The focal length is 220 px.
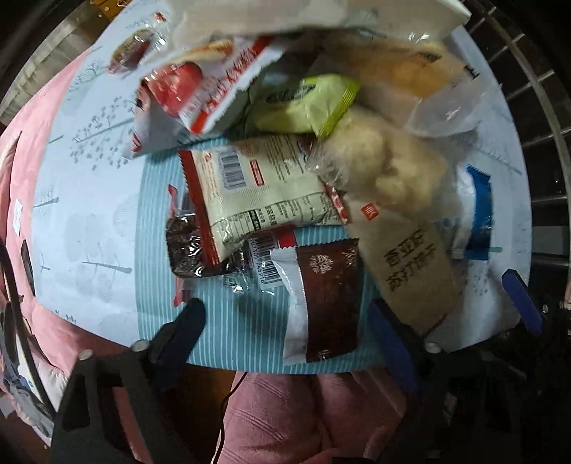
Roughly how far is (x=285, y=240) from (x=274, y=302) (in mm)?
44

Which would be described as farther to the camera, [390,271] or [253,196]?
[390,271]

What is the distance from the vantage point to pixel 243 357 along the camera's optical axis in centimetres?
14.8

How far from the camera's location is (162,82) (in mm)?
81

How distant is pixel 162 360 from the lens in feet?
0.21

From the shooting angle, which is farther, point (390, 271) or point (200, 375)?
point (200, 375)

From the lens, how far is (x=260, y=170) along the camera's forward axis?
0.12m

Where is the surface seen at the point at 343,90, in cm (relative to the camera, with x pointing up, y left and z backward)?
(8.7, -3.3, -10.3)

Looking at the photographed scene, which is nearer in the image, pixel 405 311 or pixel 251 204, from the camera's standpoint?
pixel 251 204

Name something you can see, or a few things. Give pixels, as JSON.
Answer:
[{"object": "table", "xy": [93, 221]}]

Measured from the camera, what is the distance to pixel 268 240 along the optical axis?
14.0 cm

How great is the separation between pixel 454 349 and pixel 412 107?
21.8 cm

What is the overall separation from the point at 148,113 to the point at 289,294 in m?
0.15

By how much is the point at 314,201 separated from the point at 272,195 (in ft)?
0.08

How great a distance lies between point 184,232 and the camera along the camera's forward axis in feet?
0.41

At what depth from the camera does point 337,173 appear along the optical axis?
0.12 m

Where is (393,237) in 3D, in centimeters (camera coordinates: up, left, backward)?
(0.3, -7.3, -13.8)

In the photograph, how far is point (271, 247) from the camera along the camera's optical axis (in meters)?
0.14
